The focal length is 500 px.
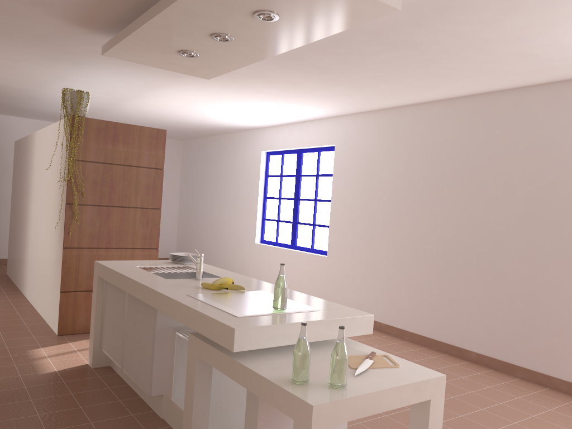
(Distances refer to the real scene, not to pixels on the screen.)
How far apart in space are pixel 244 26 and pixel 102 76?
8.78 feet

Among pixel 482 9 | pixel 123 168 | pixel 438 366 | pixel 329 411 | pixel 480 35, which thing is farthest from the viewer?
pixel 123 168

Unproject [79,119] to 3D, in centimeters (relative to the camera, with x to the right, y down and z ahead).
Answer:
(-188, -86, 449)

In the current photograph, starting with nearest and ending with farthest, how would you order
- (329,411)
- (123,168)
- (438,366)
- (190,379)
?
(329,411), (190,379), (438,366), (123,168)

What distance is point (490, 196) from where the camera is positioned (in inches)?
178

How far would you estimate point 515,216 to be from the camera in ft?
14.2

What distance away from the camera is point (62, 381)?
3.42 m

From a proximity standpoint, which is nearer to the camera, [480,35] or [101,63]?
[480,35]

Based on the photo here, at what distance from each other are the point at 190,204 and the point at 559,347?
23.4 ft

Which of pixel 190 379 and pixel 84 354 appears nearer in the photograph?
pixel 190 379

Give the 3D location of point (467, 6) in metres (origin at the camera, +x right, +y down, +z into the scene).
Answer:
(1.01, -1.16, 2.76)

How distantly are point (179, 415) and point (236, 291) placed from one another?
2.47ft

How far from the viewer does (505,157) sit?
14.5 ft

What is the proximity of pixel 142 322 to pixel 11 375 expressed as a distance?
1221 mm

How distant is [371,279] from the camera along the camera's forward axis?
18.6 ft

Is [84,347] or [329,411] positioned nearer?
[329,411]

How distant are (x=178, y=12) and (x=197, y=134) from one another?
6.35 meters

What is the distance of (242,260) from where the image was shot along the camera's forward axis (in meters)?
8.01

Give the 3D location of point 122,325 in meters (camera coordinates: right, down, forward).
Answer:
(-1.11, 0.75, 3.35)

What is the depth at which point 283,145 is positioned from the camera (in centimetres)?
722

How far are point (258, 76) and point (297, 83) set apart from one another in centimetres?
39

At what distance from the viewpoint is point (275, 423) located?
7.22 ft

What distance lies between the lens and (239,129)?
26.3 ft
